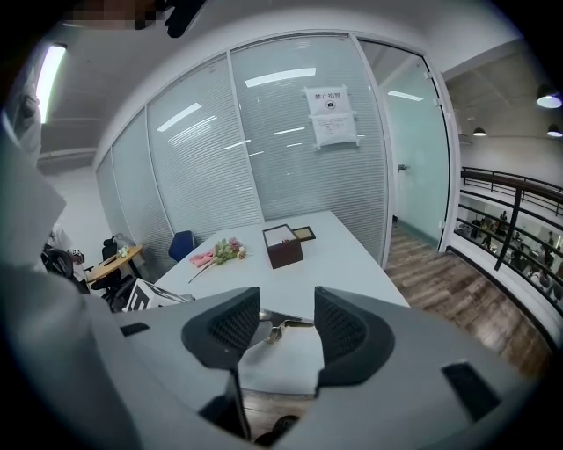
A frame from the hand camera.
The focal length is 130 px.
Of the spot at pixel (338, 261) and the spot at pixel (395, 182), the camera is farther from the spot at pixel (395, 182).
The spot at pixel (354, 127) sits 82 centimetres from the camera.
Comparing the spot at pixel (328, 115) with the spot at pixel (326, 278), the nearer to the camera is the spot at pixel (326, 278).
